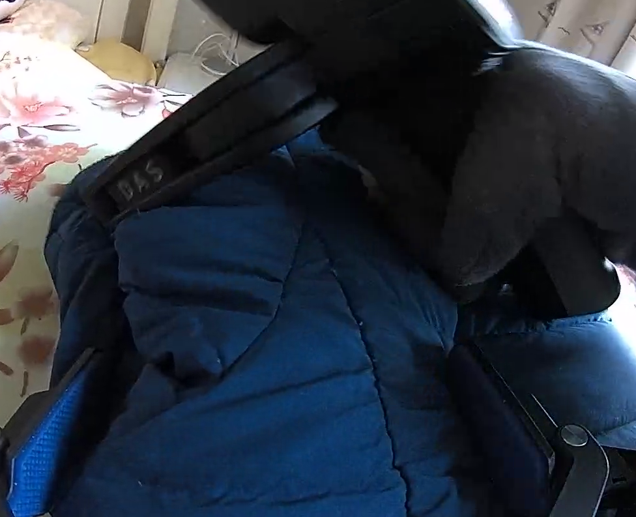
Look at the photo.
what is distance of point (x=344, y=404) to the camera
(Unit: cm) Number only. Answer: 8.6
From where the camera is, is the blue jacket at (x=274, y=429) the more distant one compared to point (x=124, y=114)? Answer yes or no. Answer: No.
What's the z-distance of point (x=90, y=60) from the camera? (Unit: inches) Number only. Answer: 28.2
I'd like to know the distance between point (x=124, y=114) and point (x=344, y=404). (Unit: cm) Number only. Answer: 31.2
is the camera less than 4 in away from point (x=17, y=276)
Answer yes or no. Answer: No.
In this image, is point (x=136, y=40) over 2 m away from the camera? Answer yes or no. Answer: No.
